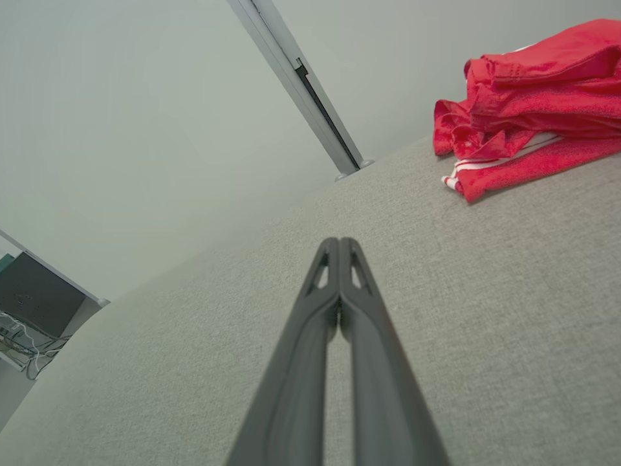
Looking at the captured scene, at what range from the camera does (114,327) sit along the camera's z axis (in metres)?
0.523

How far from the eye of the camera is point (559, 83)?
20.4 cm

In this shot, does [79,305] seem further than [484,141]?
Yes

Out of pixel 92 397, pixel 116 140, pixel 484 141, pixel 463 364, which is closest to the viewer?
pixel 463 364

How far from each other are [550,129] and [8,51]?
0.976 meters

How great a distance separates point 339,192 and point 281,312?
189 millimetres

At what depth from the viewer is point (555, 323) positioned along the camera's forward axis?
0.157 m

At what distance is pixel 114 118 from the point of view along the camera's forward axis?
2.440 ft

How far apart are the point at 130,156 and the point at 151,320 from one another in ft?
1.674

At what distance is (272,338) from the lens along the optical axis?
274 mm

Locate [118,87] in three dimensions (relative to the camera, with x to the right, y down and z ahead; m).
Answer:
(-0.405, -0.308, 0.700)

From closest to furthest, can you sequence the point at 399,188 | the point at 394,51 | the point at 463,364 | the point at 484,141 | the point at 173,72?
the point at 463,364, the point at 484,141, the point at 399,188, the point at 394,51, the point at 173,72

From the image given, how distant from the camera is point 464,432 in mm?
151

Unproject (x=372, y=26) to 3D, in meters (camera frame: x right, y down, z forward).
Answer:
(0.114, -0.381, 0.567)

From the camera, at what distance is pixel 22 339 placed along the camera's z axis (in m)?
1.849

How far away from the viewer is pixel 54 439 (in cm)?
37.5

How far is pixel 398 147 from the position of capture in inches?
27.71

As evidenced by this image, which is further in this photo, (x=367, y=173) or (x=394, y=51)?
(x=394, y=51)

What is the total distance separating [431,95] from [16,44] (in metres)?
0.854

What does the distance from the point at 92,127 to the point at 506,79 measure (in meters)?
0.853

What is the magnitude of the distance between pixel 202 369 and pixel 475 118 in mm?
325

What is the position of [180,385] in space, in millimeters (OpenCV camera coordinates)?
(-119, 140, 304)

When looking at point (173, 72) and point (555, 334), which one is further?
point (173, 72)
